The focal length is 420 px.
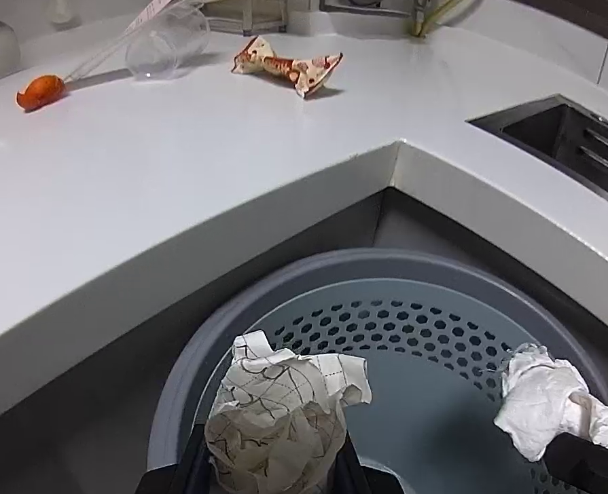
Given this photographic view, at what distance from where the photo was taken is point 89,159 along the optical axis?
8.63 inches

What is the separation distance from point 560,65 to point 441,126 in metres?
0.549

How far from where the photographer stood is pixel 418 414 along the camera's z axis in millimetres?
331

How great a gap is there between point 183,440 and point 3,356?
8.9 centimetres

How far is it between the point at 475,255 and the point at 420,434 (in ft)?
0.563

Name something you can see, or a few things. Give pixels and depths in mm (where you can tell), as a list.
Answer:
- white L-shaped counter (66, 204): 181 mm
- grey perforated bin (406, 319): 295 mm
- tipped clear cup (168, 45)
- orange peel (43, 90): 302 mm
- red-and-white wrapper (287, 68): 319 mm

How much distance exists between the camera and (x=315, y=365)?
0.122 metres

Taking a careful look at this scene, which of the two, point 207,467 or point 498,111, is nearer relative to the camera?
point 207,467

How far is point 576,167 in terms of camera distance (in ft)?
1.863

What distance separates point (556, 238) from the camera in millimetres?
215

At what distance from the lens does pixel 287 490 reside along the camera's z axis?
0.090 metres

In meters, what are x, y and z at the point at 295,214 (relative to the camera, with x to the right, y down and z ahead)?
(-0.004, -0.017, 0.223)

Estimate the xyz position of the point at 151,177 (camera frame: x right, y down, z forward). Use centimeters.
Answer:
(-7.6, -3.8, 20.2)

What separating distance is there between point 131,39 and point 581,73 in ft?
2.352

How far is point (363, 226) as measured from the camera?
0.318m

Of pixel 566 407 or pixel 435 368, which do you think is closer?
pixel 566 407

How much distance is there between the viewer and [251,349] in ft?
0.412

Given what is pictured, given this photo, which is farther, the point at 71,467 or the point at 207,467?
the point at 71,467
